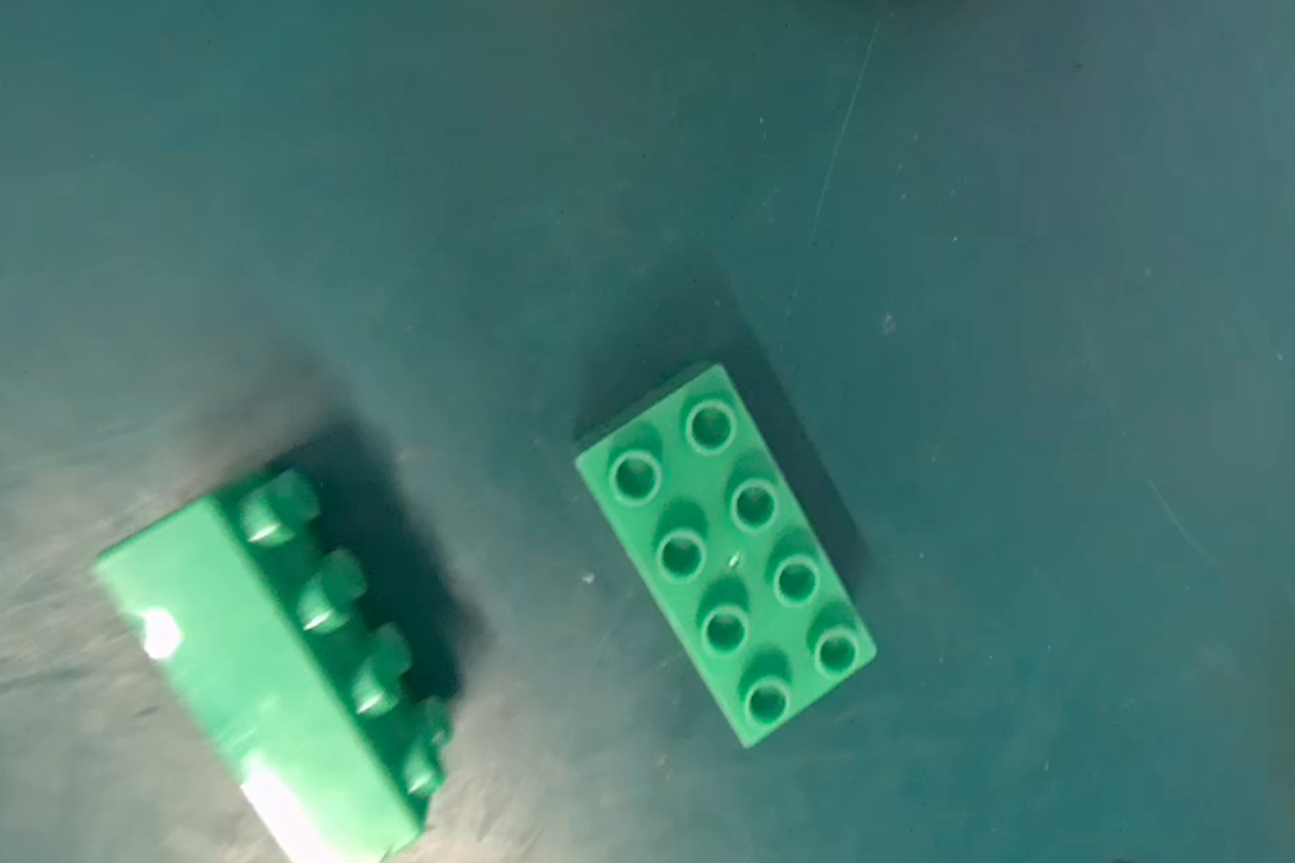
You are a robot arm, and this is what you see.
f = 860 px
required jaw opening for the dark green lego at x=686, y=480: 31mm.
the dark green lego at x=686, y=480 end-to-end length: 64mm.
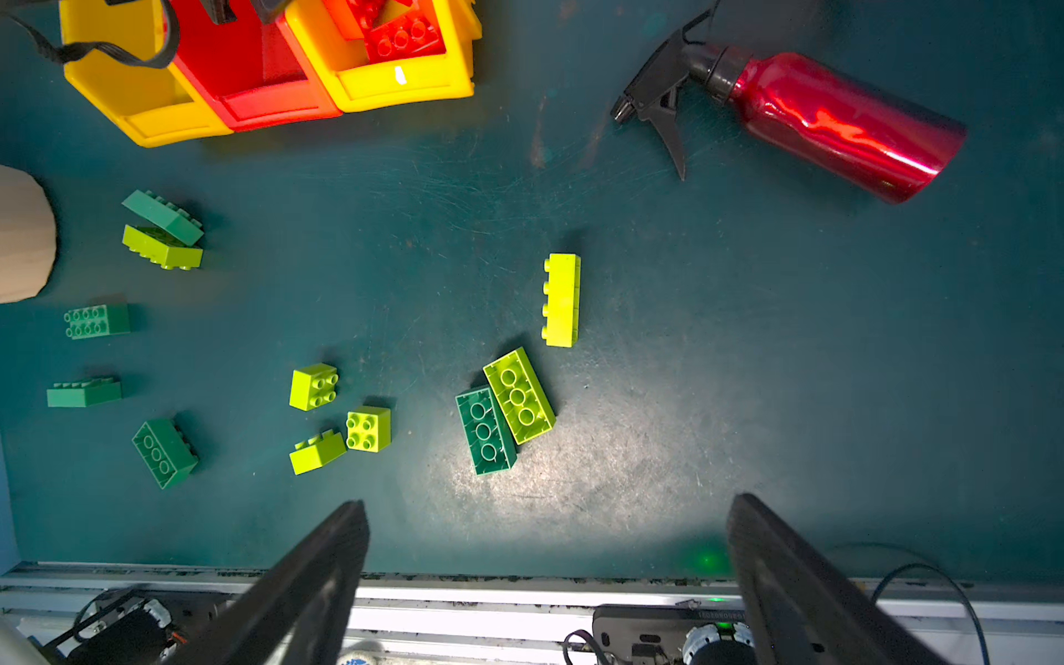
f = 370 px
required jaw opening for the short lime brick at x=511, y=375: 36mm.
